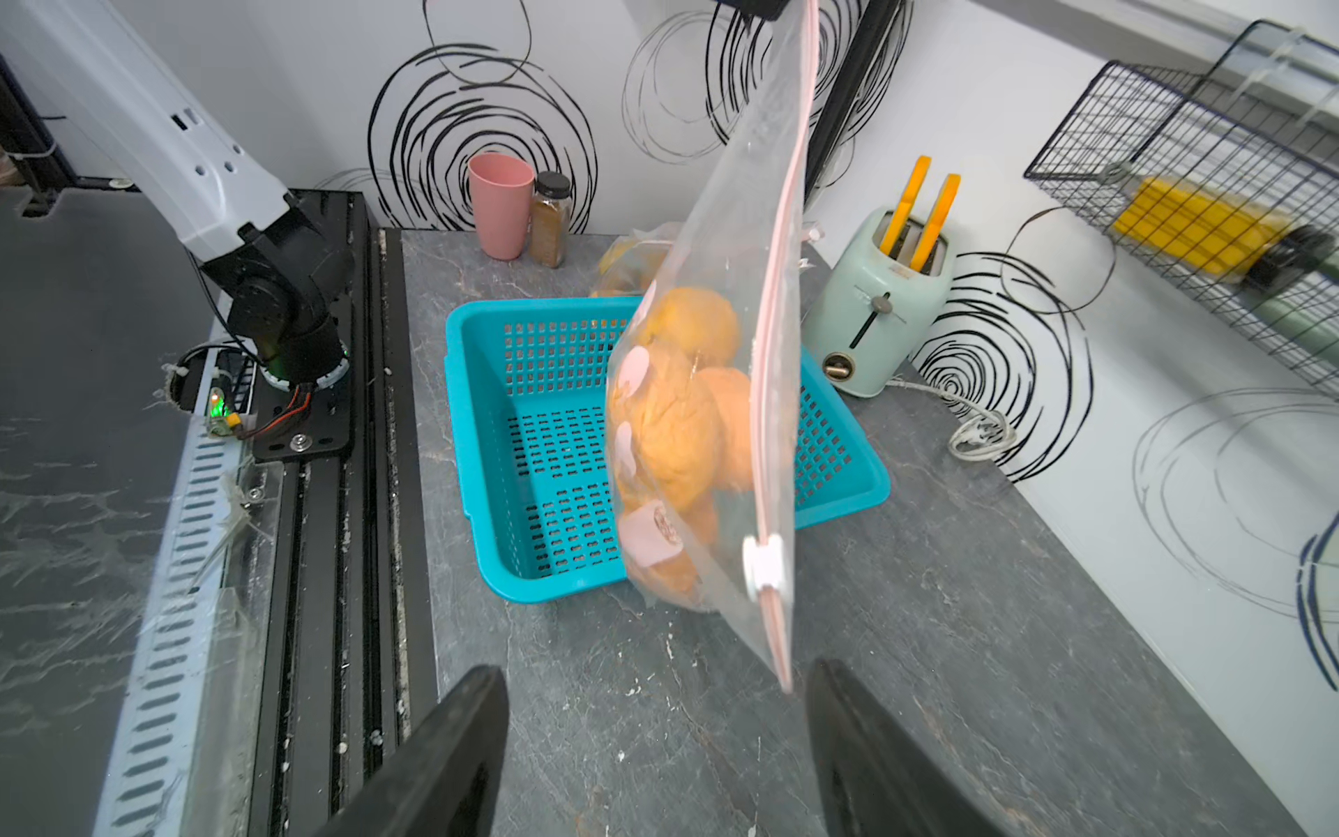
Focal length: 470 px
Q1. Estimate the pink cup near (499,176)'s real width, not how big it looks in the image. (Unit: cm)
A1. 7.0

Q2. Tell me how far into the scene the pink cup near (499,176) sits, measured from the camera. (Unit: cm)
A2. 60.7

